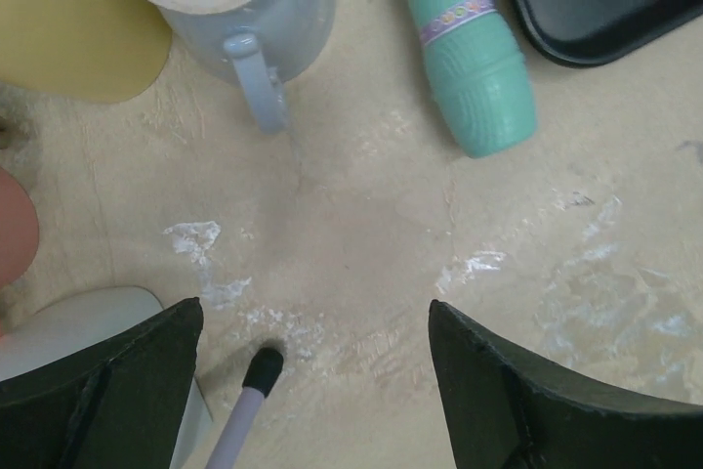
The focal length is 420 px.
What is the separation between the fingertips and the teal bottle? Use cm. 13.3
